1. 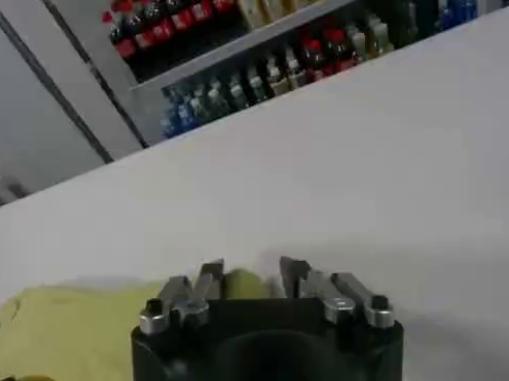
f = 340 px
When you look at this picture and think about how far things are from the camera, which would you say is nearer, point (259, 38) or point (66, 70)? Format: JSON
{"estimate": "point (259, 38)"}

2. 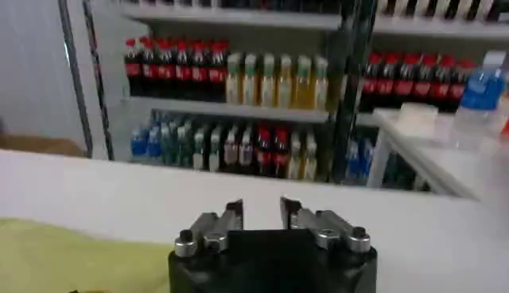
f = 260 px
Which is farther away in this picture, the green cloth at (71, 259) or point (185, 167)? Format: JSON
{"estimate": "point (185, 167)"}

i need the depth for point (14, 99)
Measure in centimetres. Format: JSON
{"estimate_cm": 186.3}

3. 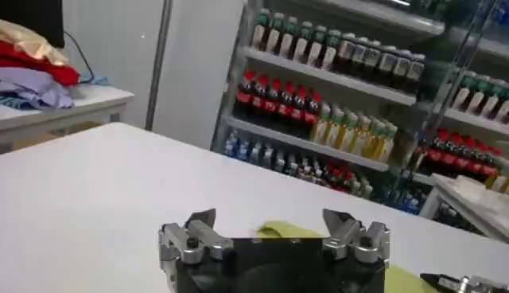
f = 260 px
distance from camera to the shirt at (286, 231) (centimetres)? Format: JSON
{"estimate_cm": 41.6}

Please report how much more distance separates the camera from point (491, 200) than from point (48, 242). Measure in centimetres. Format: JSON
{"estimate_cm": 78.1}

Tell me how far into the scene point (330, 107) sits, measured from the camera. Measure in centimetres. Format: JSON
{"estimate_cm": 143.9}

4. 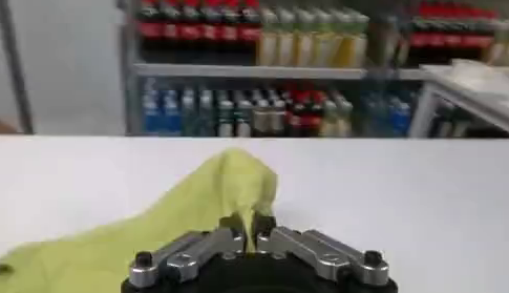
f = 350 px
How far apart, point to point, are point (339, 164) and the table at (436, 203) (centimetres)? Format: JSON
{"estimate_cm": 14.7}

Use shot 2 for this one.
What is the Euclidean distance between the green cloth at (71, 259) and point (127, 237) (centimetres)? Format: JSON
{"estimate_cm": 5.0}

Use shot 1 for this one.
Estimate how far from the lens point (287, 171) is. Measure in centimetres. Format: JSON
{"estimate_cm": 33.9}

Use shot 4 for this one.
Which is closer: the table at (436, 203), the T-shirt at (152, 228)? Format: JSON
{"estimate": "T-shirt"}

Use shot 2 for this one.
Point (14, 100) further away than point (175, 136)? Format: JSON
{"estimate": true}

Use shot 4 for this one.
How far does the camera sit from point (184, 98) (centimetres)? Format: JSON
{"estimate_cm": 132.8}

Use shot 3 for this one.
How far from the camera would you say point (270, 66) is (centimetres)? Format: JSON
{"estimate_cm": 162.0}

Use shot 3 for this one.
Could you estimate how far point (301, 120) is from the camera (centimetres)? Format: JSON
{"estimate_cm": 138.2}

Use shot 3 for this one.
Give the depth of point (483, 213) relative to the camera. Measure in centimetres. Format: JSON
{"estimate_cm": 89.0}

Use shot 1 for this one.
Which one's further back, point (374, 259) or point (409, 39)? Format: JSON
{"estimate": "point (409, 39)"}

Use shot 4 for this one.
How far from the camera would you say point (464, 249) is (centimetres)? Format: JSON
{"estimate_cm": 43.0}

